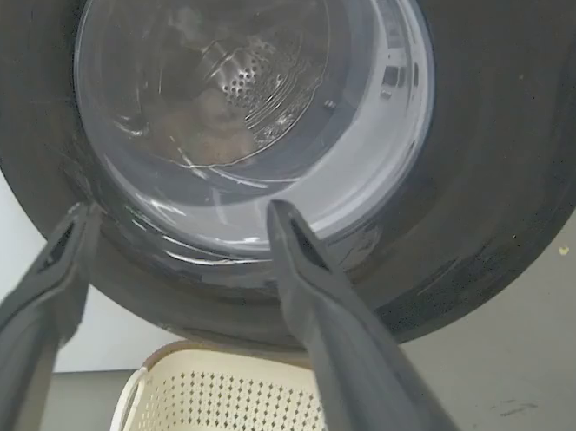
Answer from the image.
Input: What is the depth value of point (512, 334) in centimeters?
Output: 91.0 centimeters
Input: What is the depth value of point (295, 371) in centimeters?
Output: 56.5 centimeters
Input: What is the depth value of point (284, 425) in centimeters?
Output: 60.4 centimeters
